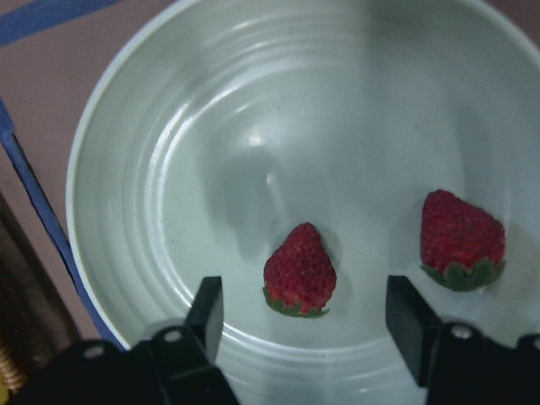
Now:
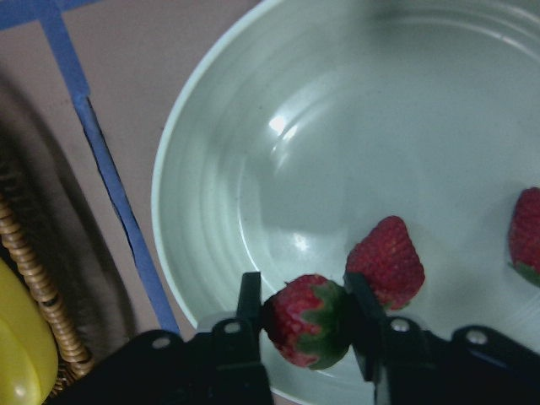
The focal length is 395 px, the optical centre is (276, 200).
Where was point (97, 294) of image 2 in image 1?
[45, 323]
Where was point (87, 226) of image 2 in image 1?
[27, 257]
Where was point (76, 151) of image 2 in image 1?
[9, 186]
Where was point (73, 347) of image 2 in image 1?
[11, 373]
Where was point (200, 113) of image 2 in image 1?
[110, 142]
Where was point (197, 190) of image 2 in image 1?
[119, 215]
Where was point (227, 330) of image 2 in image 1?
on the gripper
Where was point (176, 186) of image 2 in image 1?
[98, 212]
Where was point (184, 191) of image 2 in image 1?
[106, 217]
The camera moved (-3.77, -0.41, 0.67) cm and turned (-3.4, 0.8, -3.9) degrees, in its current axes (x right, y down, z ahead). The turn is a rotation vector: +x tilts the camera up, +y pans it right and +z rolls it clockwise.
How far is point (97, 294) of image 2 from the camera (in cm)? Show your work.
Match in image 1: (45, 323)
Lens distortion: small
With the camera's turn undone = (45, 323) rotated by (3.4, -0.8, 3.9) degrees = (34, 283)
Parallax in x = 34 - 97 = -63 px
Pixels from centre = 34 - 276 = -242 px
Depth = (focal length · move right - pixels from centre · move ahead) / parallax = (395 · (-3.77) - (-242) · 0.67) / (-63) = (-1489.15 - (-162.14)) / (-63) = -1327.01 / (-63) = 21.1 cm
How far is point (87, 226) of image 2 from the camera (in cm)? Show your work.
Match in image 1: (27, 257)
Lens distortion: small
With the camera's turn undone = (27, 257) rotated by (3.4, -0.8, 3.9) degrees = (18, 216)
Parallax in x = 18 - 87 = -69 px
Pixels from centre = 18 - 276 = -258 px
Depth = (focal length · move right - pixels from centre · move ahead) / parallax = (395 · (-3.77) - (-258) · 0.67) / (-69) = (-1489.15 - (-172.86)) / (-69) = -1316.29 / (-69) = 19.1 cm
